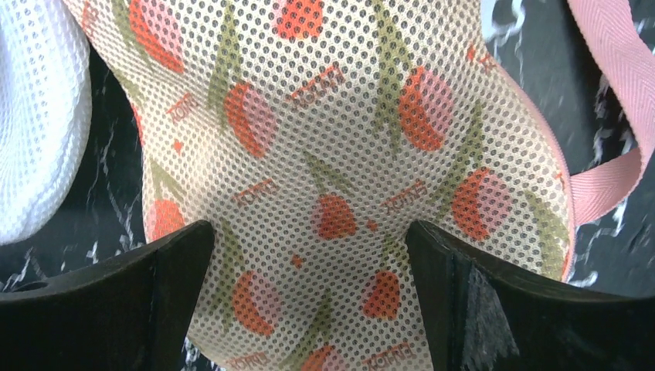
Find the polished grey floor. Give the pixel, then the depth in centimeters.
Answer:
Not in this picture
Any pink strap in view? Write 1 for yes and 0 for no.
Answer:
1
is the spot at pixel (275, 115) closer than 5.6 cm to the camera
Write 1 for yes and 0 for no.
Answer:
0
